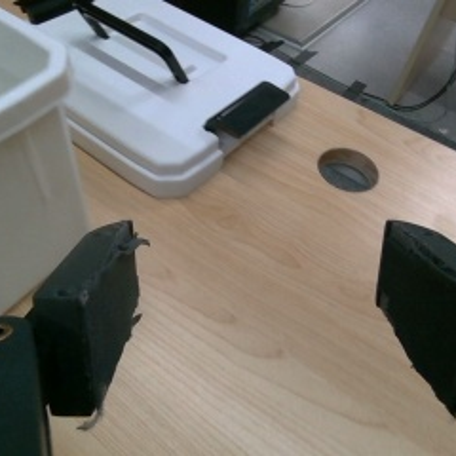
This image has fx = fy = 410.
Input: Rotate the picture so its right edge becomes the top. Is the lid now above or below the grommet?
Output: Below
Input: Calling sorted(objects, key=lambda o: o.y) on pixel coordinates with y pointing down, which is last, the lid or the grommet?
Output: The grommet
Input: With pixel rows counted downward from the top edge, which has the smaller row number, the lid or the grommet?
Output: The lid
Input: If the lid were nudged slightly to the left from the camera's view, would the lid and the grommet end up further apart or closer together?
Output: Further apart
